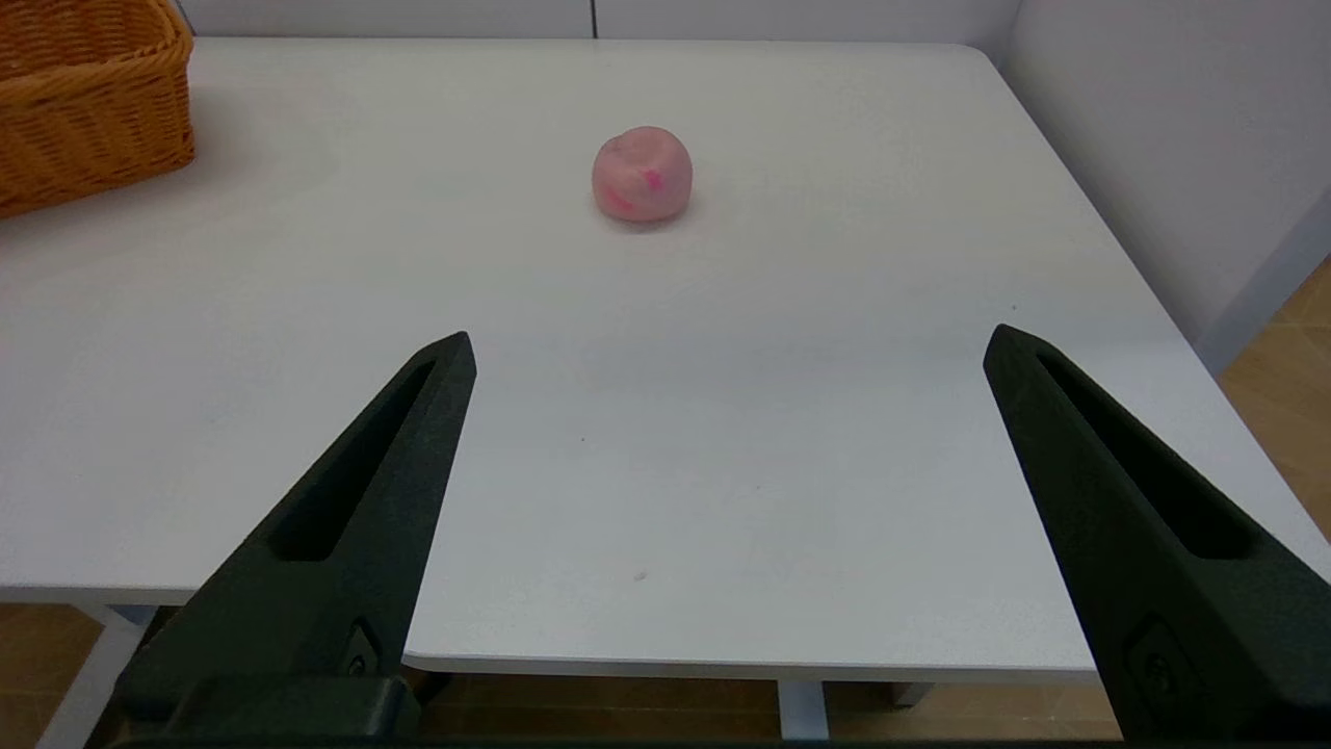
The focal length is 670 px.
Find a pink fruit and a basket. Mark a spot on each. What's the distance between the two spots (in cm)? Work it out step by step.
Pink fruit: pixel (645, 168), depth: about 39.1 cm
Basket: pixel (131, 138), depth: about 42.9 cm
Offset in the image plane: about 33.4 cm
Depth offset = 42.9 - 39.1 = 3.8 cm
Distance = sqrt(offset in the image plane^2 + depth offset^2) = sqrt(33.4^2 + 3.8^2) = 33.6 cm
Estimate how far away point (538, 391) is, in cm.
31.3
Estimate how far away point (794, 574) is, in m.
0.247
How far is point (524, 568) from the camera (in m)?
0.250
